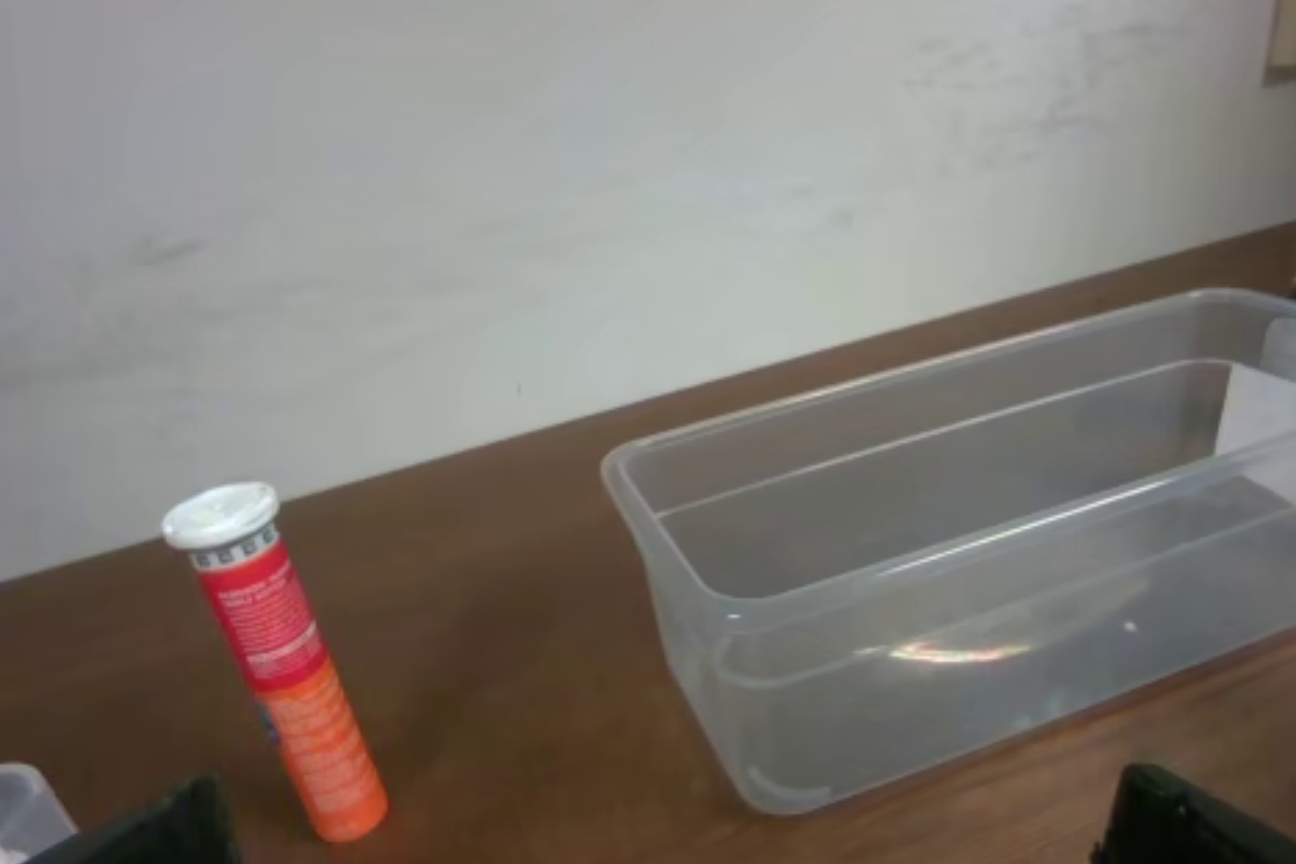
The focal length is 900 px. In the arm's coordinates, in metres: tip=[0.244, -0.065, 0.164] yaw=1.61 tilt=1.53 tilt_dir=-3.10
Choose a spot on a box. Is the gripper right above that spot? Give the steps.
Box: at (981, 535)
Where the gripper would land: below the image
Error right in the image ≈ 0.086 m
Error up in the image ≈ 0.175 m
Image right, in the arm's axes = (cos(yaw), sin(yaw)) = (cos(1.61), sin(1.61)) = (-0.039, 0.999)
Image up, in the arm's axes = (-sin(yaw), cos(yaw)) = (-0.999, -0.039)
Move = error right × image right + error up × image up = 0.086 × (-0.039, 0.999) + 0.175 × (-0.999, -0.039) = (-0.178, 0.079) m
Goal = tip + move = (0.244, -0.065) + (-0.178, 0.079) = (0.066, 0.014) m
Length of the move = √((-0.178)² + 0.079²) = 0.195 m
Lined up (within 0.02 m)? 0.195 ≥ 0.02, so no
